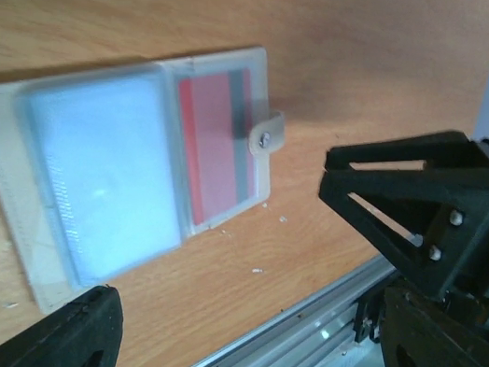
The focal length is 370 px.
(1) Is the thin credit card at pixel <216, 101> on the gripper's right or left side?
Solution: Left.
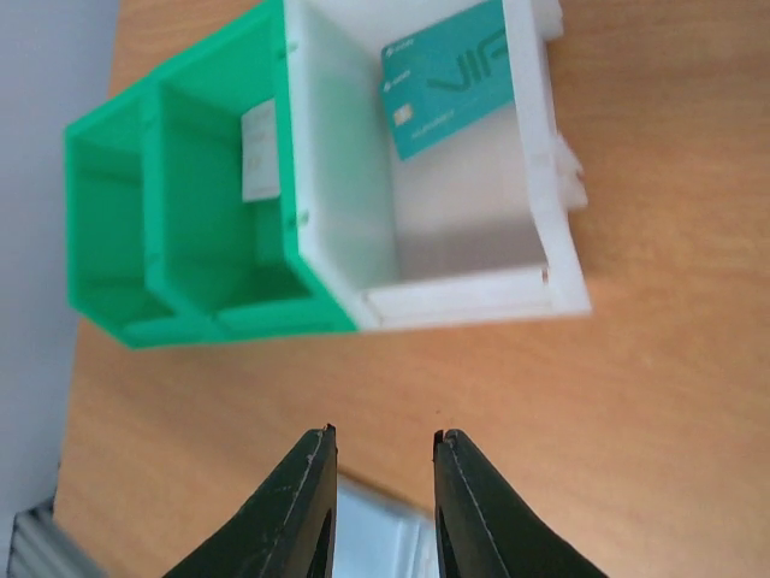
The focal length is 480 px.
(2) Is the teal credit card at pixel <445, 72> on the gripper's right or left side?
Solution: Right.
